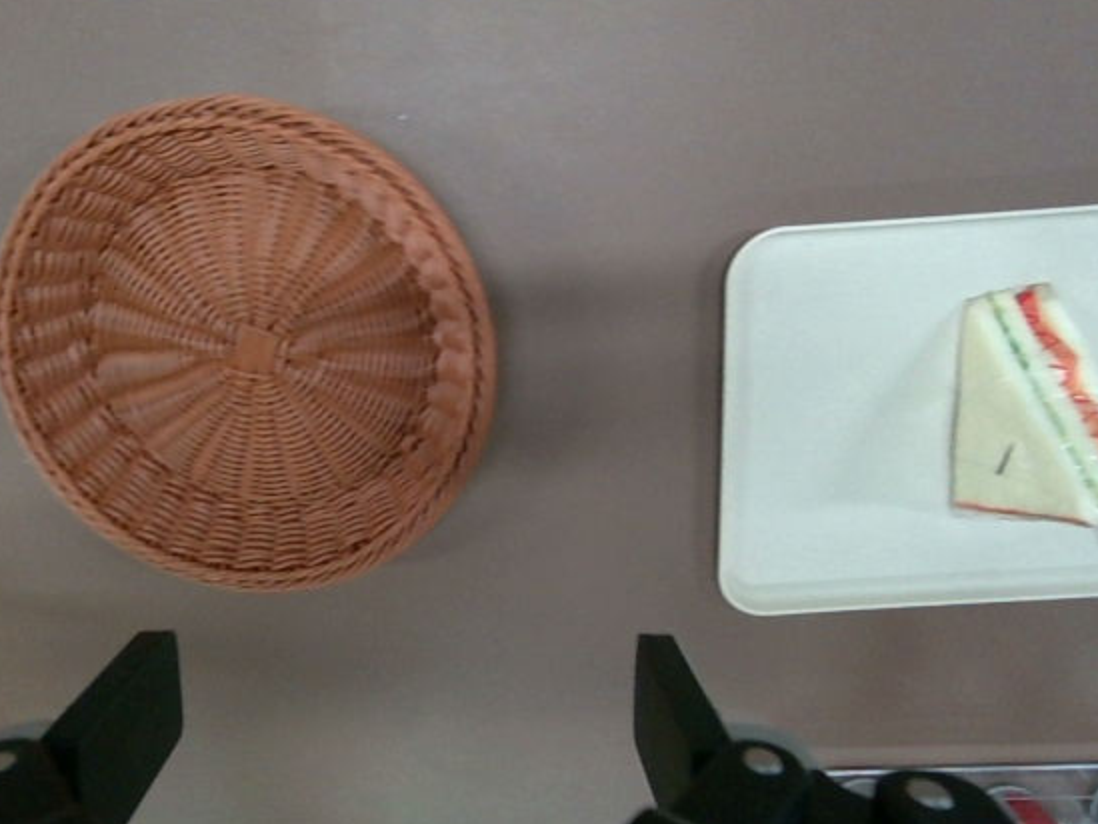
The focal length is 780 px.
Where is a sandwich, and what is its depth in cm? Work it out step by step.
Position in the image: (1025, 437)
Endpoints: (1028, 287), (1028, 517)
Size in pixels = 517 - 287 = 230 px
Actual size: about 14.0 cm
Depth = focal length * actual size / size in pixels = 780 * 14.0 / 230 = 47.5 cm
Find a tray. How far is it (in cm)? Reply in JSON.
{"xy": [827, 487], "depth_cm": 51.6}
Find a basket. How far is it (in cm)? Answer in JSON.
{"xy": [243, 341], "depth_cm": 47.9}
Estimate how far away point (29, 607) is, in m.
0.560
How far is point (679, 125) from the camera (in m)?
0.451
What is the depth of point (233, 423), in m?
0.498
